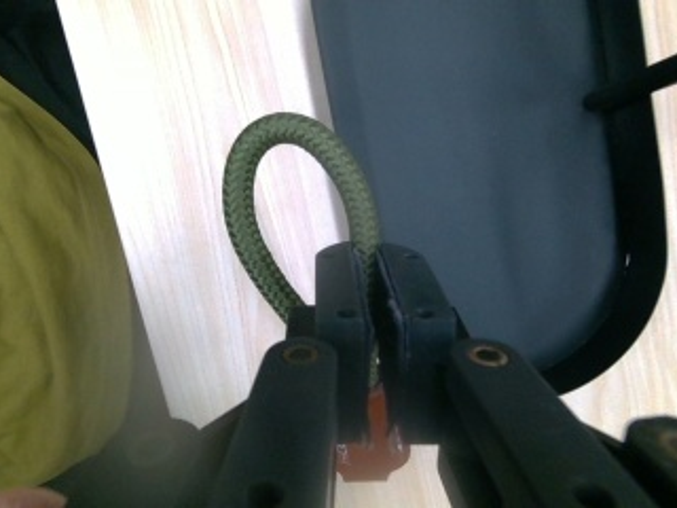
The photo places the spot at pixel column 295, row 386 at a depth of 6.4 centimetres.
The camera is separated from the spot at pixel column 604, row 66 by 24.9 centimetres.
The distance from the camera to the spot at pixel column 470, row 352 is 7.2 centimetres.
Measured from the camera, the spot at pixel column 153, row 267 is 25.8 centimetres away.
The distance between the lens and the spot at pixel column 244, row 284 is 26.1 centimetres.
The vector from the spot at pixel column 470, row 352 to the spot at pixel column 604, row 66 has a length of 24.4 centimetres.
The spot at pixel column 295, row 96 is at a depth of 25.1 centimetres.
